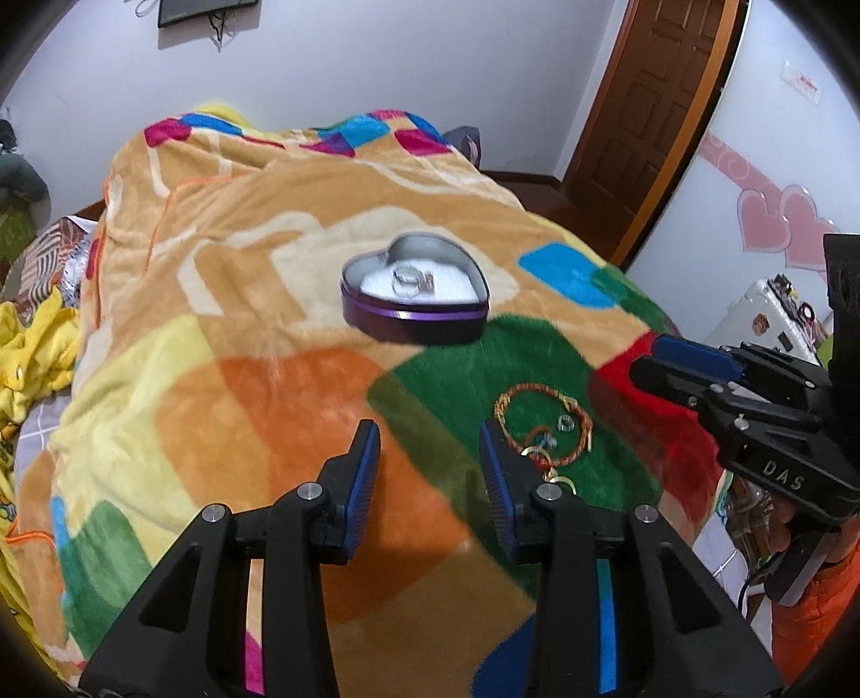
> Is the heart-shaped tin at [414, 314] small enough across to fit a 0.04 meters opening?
No.
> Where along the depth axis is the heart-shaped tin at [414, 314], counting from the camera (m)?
0.204 meters.
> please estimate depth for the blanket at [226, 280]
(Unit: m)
0.219 meters.
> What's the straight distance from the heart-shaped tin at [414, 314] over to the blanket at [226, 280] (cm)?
15.4 centimeters.
